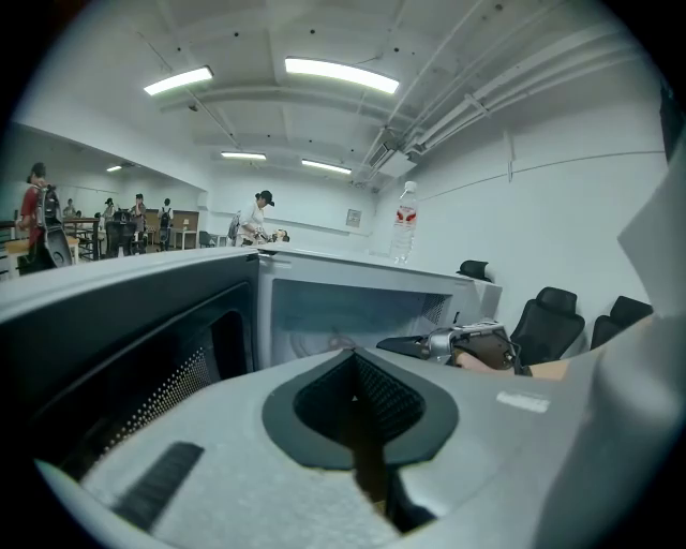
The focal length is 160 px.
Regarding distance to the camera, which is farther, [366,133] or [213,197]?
[213,197]

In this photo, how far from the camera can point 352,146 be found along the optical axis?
3.27 m

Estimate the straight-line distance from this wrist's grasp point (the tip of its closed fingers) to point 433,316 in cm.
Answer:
23.9

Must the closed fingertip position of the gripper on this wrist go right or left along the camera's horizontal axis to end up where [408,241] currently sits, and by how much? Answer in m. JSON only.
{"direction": "right", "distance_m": 0.167}

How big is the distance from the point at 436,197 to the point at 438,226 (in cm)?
54.6

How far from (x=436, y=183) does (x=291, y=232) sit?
3960 millimetres

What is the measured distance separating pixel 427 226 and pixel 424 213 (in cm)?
27.8

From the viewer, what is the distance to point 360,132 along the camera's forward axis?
273.2cm

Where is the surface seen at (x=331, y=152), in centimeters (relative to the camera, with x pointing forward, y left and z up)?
(363.8, 35.0, 311.0)

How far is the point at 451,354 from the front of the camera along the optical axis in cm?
14.5

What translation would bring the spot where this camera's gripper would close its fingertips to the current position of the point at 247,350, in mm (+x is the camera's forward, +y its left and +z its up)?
(22, 102, -21)

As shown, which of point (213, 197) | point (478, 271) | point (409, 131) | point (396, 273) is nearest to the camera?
point (396, 273)

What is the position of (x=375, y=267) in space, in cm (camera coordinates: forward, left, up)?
(19.2, -3.7, 0.6)

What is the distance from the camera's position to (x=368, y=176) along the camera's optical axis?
164.66 inches

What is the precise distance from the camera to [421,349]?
168 millimetres

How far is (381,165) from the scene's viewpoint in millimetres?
3129

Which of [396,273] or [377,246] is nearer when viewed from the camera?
[396,273]

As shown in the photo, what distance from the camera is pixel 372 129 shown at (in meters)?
2.56

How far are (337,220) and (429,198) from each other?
2.96 meters

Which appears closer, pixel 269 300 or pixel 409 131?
pixel 269 300

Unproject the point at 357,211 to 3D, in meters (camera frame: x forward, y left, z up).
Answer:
(4.996, -0.393, 1.946)

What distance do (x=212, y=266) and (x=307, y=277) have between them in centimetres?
10.4

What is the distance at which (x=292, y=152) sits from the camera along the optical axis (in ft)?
11.51

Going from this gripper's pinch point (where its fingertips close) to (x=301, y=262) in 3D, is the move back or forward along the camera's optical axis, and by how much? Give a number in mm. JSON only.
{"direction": "forward", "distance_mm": 58}

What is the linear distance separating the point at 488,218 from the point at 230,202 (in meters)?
5.85

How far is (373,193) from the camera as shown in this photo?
4.98m

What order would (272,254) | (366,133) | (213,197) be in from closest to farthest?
(272,254), (366,133), (213,197)
